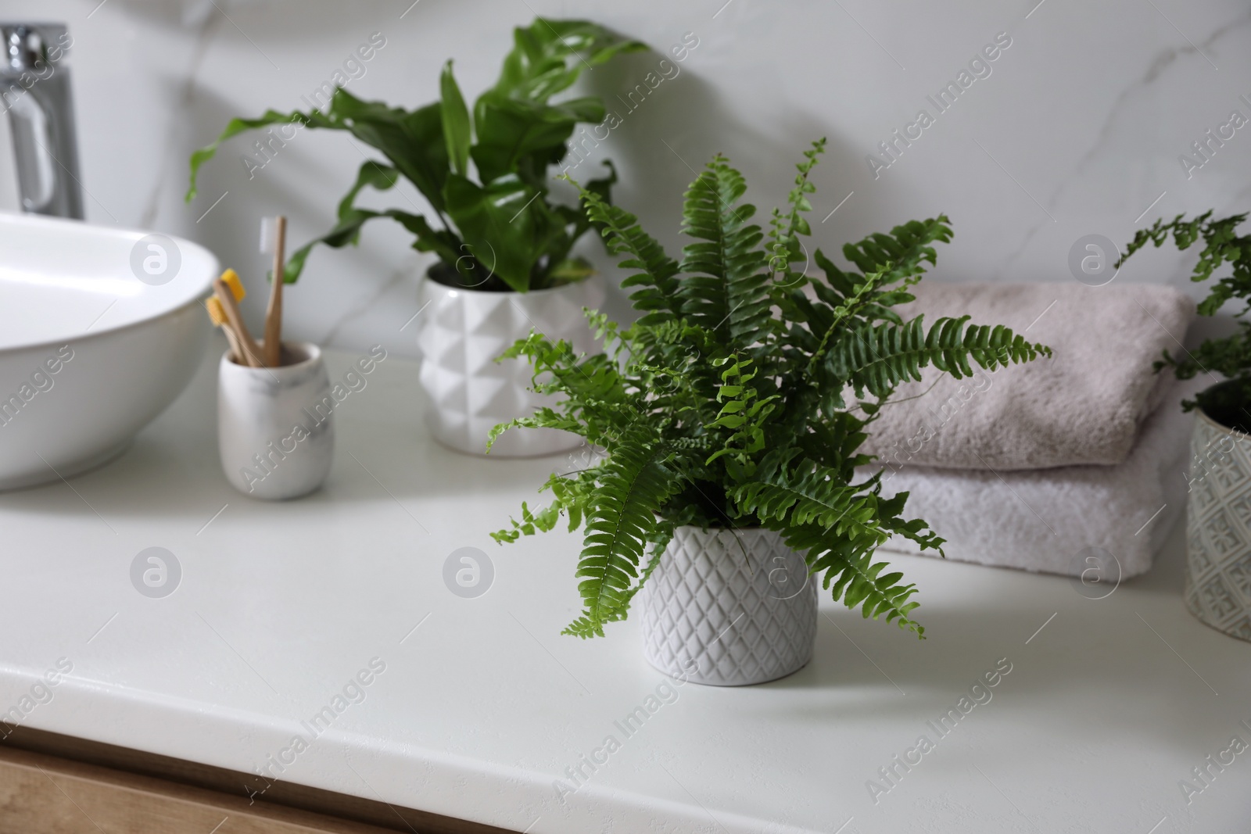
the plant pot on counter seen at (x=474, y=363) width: 14.5 cm
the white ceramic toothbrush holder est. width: 8.3 cm
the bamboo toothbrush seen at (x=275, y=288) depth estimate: 121.4 cm
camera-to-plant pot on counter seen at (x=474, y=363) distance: 124.8 cm
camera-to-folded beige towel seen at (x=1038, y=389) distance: 107.5 cm
